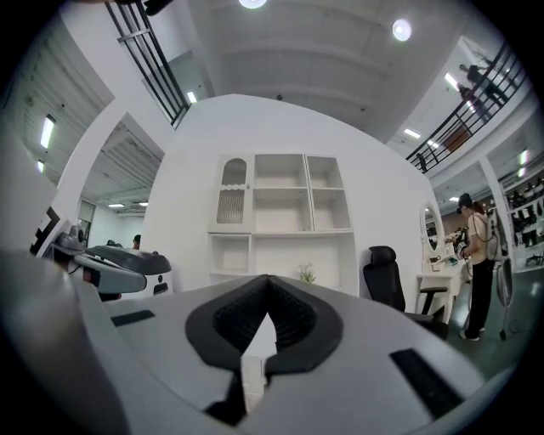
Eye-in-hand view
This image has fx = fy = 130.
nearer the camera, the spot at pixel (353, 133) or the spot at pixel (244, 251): The spot at pixel (244, 251)
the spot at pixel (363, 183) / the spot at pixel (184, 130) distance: 8.6 feet
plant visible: True
